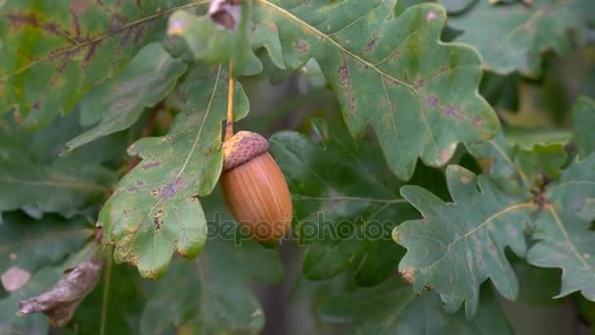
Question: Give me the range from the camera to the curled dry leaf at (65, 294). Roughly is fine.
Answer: The depth is 35 cm.

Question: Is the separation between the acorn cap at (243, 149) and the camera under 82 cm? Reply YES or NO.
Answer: YES

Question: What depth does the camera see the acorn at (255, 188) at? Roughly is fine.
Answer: Maybe 33 cm.

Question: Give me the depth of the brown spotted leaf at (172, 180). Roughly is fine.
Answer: It's 32 cm away.

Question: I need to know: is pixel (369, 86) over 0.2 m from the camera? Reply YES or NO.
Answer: YES

